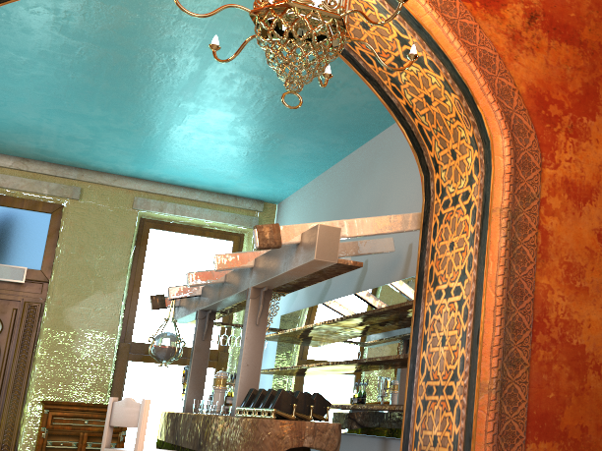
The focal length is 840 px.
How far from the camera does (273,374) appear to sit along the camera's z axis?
446 inches

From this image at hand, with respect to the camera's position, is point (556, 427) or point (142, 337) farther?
point (142, 337)

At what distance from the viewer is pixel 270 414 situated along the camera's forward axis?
631 cm

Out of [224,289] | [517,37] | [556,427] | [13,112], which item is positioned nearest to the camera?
[556,427]

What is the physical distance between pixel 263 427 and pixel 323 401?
0.65 metres

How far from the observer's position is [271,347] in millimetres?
12115

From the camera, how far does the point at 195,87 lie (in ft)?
29.1

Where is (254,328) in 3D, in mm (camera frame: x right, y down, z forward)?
(-360, 891, 7415)

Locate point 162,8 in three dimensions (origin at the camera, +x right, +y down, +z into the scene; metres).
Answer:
(-1.11, -1.77, 7.21)

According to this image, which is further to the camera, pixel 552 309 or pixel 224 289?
pixel 224 289

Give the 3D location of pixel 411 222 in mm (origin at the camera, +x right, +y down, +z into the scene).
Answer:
(882, -23, 6625)

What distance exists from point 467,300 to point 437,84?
1.56 metres

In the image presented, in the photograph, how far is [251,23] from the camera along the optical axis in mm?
7239

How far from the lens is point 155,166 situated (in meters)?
11.9

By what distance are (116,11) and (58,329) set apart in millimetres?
5859

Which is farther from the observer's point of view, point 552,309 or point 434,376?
point 434,376

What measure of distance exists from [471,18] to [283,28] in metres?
1.90

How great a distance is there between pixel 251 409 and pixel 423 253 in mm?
1720

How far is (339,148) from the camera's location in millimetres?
10220

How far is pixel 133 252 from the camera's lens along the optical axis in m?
12.6

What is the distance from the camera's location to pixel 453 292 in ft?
19.0

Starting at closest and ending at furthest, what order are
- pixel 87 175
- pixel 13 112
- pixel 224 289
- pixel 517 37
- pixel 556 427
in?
1. pixel 556 427
2. pixel 517 37
3. pixel 224 289
4. pixel 13 112
5. pixel 87 175

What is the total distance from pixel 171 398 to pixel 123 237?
2387 mm
